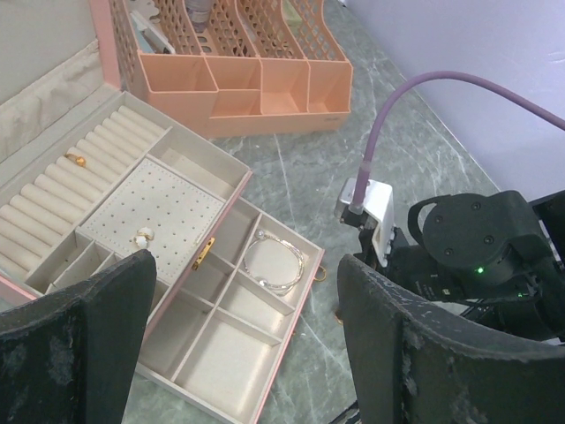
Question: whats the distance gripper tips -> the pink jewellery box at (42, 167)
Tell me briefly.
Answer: My estimate: 0.292 metres.

